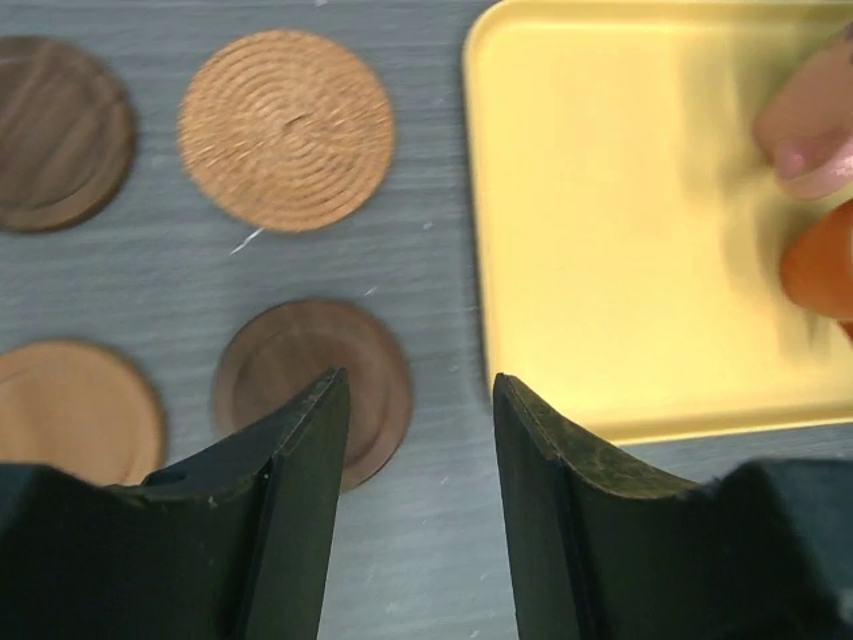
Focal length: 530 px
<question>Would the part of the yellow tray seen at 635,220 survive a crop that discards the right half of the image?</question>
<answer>no</answer>
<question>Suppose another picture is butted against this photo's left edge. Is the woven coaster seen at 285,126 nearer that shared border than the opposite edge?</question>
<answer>yes</answer>
